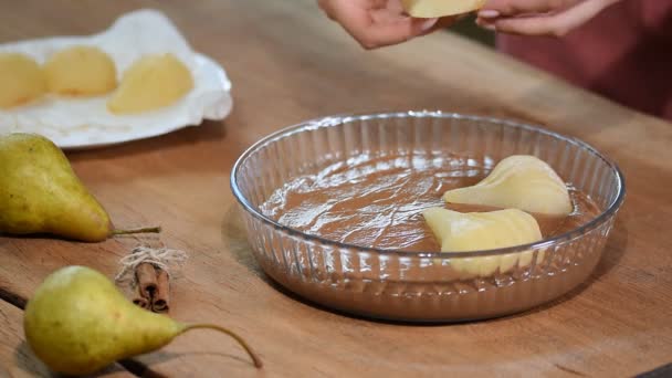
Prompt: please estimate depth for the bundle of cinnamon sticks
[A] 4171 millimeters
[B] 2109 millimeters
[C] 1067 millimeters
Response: [C]

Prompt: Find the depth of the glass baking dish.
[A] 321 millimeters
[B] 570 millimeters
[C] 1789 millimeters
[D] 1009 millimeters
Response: [D]

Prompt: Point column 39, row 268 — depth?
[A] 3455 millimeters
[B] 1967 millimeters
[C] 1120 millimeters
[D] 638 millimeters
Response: [C]

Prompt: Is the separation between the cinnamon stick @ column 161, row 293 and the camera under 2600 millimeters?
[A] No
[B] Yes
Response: [B]

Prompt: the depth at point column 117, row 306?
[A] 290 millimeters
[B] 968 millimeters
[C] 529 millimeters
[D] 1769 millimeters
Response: [B]

